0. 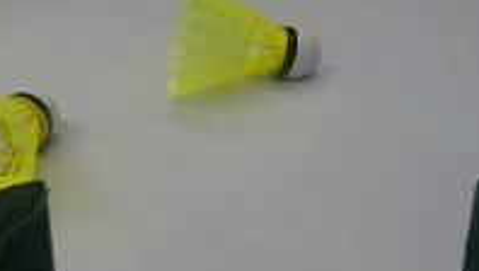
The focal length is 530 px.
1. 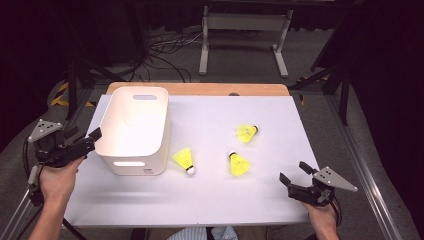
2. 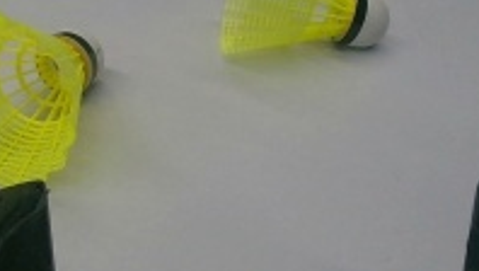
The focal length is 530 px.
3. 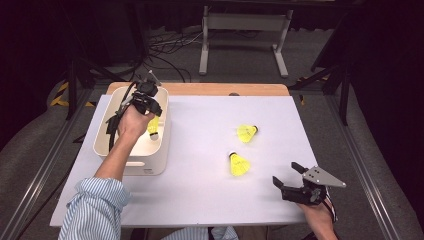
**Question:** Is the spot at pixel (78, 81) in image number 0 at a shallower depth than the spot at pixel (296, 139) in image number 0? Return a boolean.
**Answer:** False

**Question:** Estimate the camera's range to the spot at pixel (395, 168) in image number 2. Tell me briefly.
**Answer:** Roughly 8.1 inches.

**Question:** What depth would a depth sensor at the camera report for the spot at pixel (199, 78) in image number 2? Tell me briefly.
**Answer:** About 9.9 inches from the camera.

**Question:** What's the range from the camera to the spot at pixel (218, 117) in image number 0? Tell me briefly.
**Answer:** It's about 10.5 inches away.

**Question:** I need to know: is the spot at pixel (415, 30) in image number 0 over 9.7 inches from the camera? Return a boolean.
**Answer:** True

